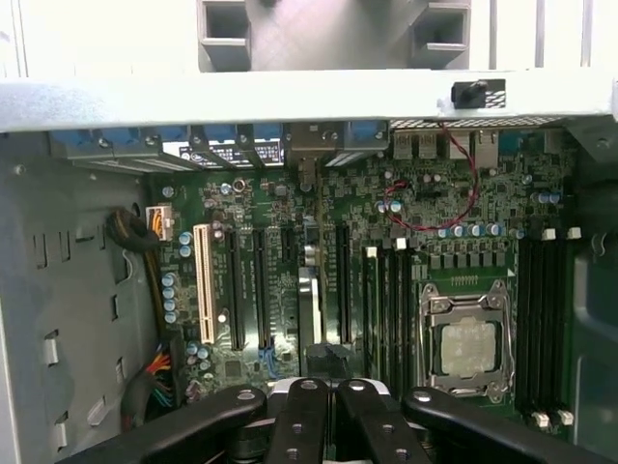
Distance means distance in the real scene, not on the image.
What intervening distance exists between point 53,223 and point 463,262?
26.1cm

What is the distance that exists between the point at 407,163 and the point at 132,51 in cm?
22.2

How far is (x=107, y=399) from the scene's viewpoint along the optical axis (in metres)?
0.209

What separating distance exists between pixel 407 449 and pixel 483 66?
31.1 cm

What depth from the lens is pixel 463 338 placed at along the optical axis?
0.960 feet

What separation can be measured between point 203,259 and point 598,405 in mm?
315

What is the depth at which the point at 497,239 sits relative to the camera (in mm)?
293

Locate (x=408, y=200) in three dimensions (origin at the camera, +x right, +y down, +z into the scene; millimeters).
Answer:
(75, -27, 285)

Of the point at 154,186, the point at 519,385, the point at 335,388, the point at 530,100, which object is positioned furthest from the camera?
the point at 519,385

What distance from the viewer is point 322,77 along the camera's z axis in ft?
0.421

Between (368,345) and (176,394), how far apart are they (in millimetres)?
145

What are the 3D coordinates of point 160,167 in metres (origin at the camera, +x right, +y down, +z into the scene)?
(-0.091, -0.043, 0.235)

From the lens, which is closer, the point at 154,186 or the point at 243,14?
the point at 243,14

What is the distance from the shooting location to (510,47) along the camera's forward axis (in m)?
0.300

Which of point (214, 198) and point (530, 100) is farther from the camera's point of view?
point (214, 198)

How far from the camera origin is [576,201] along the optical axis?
0.957 feet

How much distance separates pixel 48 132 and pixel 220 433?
149 mm

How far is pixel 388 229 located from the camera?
0.287 meters

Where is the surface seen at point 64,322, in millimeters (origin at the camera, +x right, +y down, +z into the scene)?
(-112, 39, 172)

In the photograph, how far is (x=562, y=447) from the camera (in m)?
0.079

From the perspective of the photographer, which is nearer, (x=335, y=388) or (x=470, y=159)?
(x=335, y=388)

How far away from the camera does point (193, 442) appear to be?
0.084 metres

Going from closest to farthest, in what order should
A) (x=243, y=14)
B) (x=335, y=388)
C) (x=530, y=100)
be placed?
(x=335, y=388) → (x=530, y=100) → (x=243, y=14)
